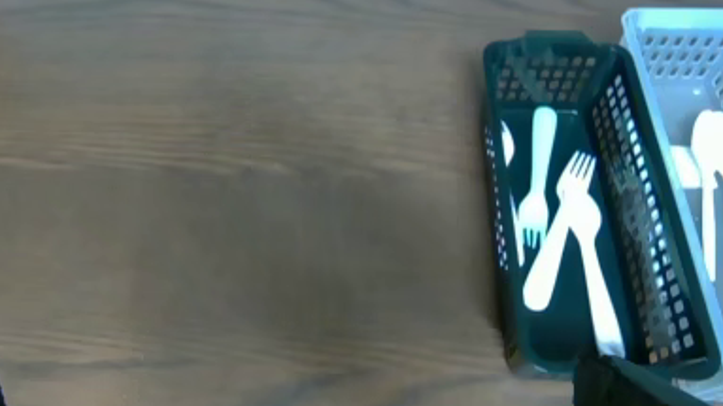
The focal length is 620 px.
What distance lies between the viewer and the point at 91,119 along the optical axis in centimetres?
60.8

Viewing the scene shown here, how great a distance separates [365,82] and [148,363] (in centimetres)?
35.0

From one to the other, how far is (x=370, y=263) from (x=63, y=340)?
0.897 feet

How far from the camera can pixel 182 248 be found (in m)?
0.55

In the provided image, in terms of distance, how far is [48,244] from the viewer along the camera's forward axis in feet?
1.77

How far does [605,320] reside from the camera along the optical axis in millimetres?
529

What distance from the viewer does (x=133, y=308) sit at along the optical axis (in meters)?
0.52

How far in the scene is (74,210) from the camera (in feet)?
1.83

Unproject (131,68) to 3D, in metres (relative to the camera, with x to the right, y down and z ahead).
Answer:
(-0.254, -0.147, 0.642)

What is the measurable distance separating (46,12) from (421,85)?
1.479 ft

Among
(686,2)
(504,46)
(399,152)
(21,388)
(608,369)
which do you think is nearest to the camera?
(608,369)

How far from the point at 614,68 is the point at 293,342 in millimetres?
371

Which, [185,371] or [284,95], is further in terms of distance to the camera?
[284,95]

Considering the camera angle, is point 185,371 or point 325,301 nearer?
point 185,371

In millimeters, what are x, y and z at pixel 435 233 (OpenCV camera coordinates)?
(63, 26, 567)

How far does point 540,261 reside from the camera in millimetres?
546

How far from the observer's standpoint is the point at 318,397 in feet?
1.62

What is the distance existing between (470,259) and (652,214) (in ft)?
0.47

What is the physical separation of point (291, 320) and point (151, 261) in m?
0.14

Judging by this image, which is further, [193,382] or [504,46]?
[504,46]

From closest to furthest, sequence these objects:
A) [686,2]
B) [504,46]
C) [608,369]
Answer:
[608,369] < [504,46] < [686,2]

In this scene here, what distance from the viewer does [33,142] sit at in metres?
0.59

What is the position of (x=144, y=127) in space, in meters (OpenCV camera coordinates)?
(-0.224, -0.078, 0.606)
